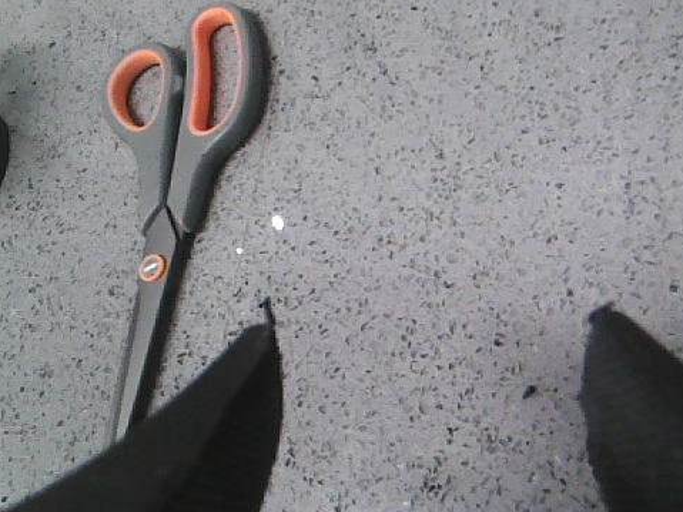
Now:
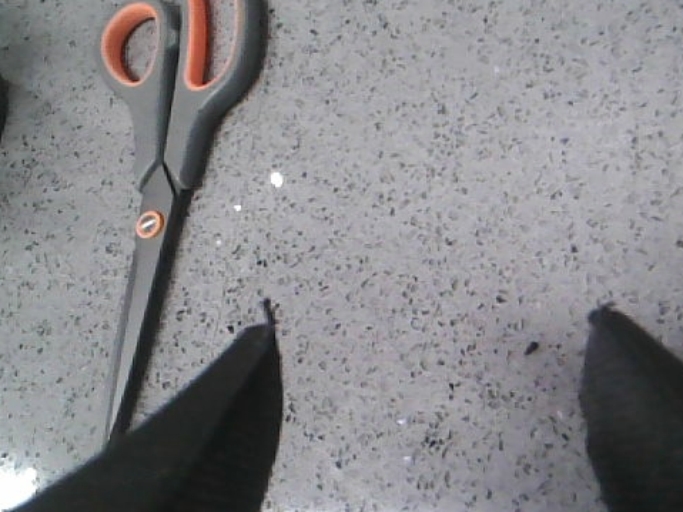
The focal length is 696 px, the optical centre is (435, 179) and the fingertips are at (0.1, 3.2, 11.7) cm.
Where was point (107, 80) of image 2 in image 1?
[112, 124]
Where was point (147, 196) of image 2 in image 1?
[150, 239]
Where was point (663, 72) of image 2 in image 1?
[654, 119]
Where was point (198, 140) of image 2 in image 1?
[201, 184]
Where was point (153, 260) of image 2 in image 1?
[155, 303]
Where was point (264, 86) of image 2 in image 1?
[266, 130]
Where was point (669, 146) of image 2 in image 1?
[661, 191]
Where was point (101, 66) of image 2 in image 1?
[107, 110]
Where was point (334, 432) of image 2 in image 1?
[333, 477]
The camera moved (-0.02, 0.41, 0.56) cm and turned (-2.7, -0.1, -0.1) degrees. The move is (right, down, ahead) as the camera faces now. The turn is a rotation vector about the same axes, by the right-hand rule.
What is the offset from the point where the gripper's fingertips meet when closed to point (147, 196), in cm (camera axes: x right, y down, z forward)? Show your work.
In image 1: (150, 239)
Lens distortion: small
With the camera's turn undone = (150, 239) rotated by (2.7, 0.1, 0.1) degrees = (152, 206)
Parallax in y = 206 - 196 = 10 px
Pixels from centre = 206 - 179 = 27 px
Depth = (focal length × move down - pixels from centre × move ahead) / parallax = (696 × 0.41 - 27 × 0.56) / 10 = (285.36 - 15.12) / 10 = 270.24 / 10 = 27.0 cm
Right of the camera = (x - centre x) × depth / focal length = (147 - 435) × 27.0 / 696 = -11.2 cm
Down from the camera = (y - centre y) × depth / focal length = (196 - 179) × 27.0 / 696 = 0.7 cm
From the fingertips = (right, down, depth) - fingertips = (-11.2, 0.7, 27.0) - (0.1, 3.2, 11.7) = (-11.3, -2.5, 15.3) cm
Between the fingers? no
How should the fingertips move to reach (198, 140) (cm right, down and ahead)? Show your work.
In image 1: (201, 184)
Lens distortion: small
With the camera's turn undone = (201, 184) rotated by (2.7, 0.1, 0.1) degrees = (202, 151)
Parallax in y = 151 - 140 = 11 px
Pixels from centre = 151 - 179 = -28 px
Depth = (focal length × move down - pixels from centre × move ahead) / parallax = (696 × 0.41 - (-28) × 0.56) / 11 = (285.36 - (-15.68)) / 11 = 301.04 / 11 = 27.4 cm
Right of the camera = (x - centre x) × depth / focal length = (198 - 435) × 27.4 / 696 = -9.3 cm
Down from the camera = (y - centre y) × depth / focal length = (140 - 179) × 27.4 / 696 = -1.5 cm
From the fingertips = (right, down, depth) - fingertips = (-9.3, -1.5, 27.4) - (0.1, 3.2, 11.7) = (-9.4, -4.7, 15.7) cm
Between the fingers? no
